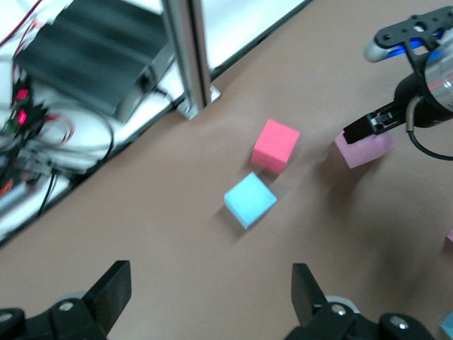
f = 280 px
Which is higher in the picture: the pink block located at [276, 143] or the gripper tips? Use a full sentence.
In the picture, the pink block located at [276, 143] appears higher than the gripper tips.
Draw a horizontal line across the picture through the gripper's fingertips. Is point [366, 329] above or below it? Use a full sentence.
Point [366, 329] appears below the gripper's fingertips in the picture.
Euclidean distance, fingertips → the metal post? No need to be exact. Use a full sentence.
The distance from the fingertips to the metal post is 303 millimeters.
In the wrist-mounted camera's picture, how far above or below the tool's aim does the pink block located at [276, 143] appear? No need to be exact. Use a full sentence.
In the gripper's frame, the pink block located at [276, 143] sits relative to its pointing line, up or down, at 85 millimeters up.
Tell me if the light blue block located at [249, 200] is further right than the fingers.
yes
